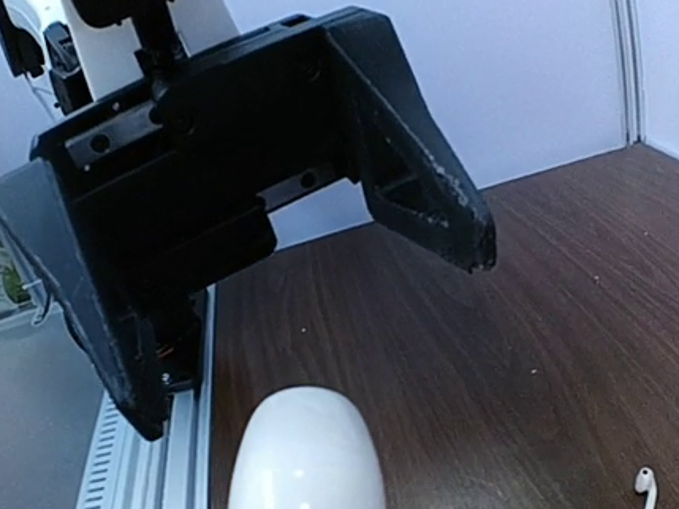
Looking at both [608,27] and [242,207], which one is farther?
[608,27]

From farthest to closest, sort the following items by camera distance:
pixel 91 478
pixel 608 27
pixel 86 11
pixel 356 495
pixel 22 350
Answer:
pixel 608 27
pixel 22 350
pixel 91 478
pixel 86 11
pixel 356 495

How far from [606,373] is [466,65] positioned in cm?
49.4

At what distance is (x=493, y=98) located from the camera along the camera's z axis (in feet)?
2.495

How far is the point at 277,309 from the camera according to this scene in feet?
2.026

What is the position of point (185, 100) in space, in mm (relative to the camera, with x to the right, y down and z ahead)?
(-42, -43, 141)

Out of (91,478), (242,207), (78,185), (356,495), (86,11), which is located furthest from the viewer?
(91,478)

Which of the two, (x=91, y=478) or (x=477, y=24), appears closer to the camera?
(x=91, y=478)

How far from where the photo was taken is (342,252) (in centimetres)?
69.7

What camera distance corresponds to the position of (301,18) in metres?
0.160

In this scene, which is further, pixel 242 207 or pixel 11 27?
pixel 11 27

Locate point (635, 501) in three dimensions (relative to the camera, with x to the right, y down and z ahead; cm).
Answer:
(20.4, 16.5, 30.1)

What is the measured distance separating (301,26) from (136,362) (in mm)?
106

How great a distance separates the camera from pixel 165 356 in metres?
0.558

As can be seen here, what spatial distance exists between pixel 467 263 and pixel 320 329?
1.465 feet

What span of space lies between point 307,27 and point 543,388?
368 millimetres

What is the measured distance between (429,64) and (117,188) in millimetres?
650

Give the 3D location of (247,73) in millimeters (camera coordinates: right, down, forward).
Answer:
(-25, -51, 144)

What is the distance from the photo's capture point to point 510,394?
0.420 metres

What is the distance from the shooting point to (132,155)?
0.509 feet

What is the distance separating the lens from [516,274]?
563mm

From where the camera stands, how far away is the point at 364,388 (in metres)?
0.470

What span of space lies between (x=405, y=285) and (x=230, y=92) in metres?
0.469
